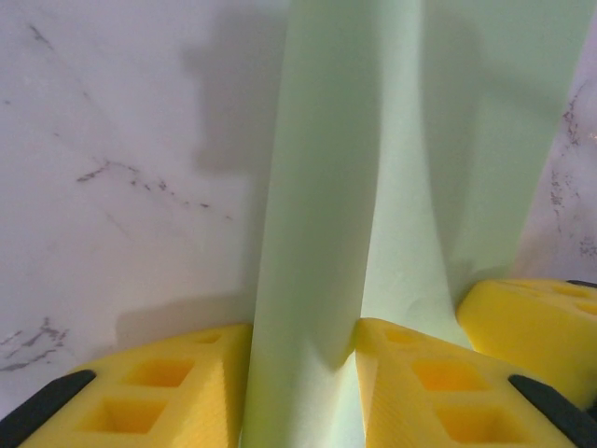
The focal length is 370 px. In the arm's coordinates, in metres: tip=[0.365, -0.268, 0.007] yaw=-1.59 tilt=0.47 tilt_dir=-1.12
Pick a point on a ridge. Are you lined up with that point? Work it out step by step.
Ridge: pixel (312, 243)
Spot straight below the gripper: (301, 336)
Gap right in the image ≈ 0.004 m
Gap up in the image ≈ 0.025 m
Image right, in the arm's axes = (cos(yaw), sin(yaw)) = (cos(-1.59), sin(-1.59)) = (-0.019, -1.000)
Image up, in the arm's axes = (-sin(yaw), cos(yaw)) = (1.000, -0.019)
Move = gap right × image right + gap up × image up = 0.004 × (-0.019, -1.000) + 0.025 × (1.000, -0.019) = (0.025, -0.004) m
Goal = tip + move = (0.365, -0.268) + (0.025, -0.004) = (0.390, -0.272) m
Length of the move = √(0.025² + (-0.004)²) = 0.025 m
Lined up (within 0.02 m)? 0.025 ≥ 0.02, so no
